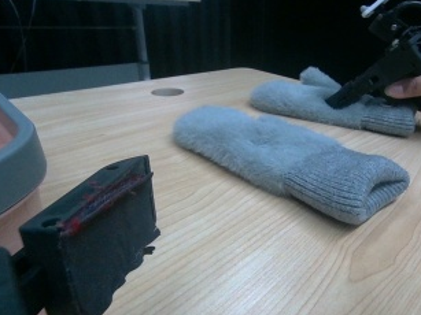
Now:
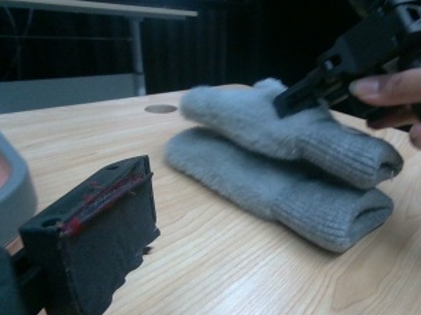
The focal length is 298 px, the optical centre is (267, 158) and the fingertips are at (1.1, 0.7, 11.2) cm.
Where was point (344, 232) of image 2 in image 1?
[361, 202]
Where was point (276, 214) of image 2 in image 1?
[289, 187]
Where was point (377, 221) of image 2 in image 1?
[393, 194]
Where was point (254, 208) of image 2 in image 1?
[266, 183]
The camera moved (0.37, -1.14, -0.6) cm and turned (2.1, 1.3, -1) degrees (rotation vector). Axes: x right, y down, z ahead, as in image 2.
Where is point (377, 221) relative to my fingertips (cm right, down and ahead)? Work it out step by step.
Same point in image 1: (393, 194)
Lens distortion: small
With the camera's turn undone = (393, 194) rotated by (-2.1, -1.3, 1) degrees = (385, 207)
Parallax in y = 207 − 221 = -14 px
Pixels from centre = 207 − 158 = 49 px
Depth = (focal length × move down − pixels from centre × move ahead) ÷ parallax = (298 × (-1.14) − 49 × (-0.6)) ÷ (-14) = (-339.72 − (-29.4)) ÷ (-14) = -310.32 ÷ (-14) = 22.2 cm
Right of the camera = (x − centre x) × depth ÷ focal length = (377 − 267) × 22.2 ÷ 298 = 8.2 cm
Down from the camera = (y − centre y) × depth ÷ focal length = (221 − 158) × 22.2 ÷ 298 = 4.7 cm
Offset = (right, down, depth) − fingertips = (8.2, 4.7, 22.2) − (1.1, 0.7, 11.2) = (7.1, 4.0, 11.0) cm
Between the fingers? no
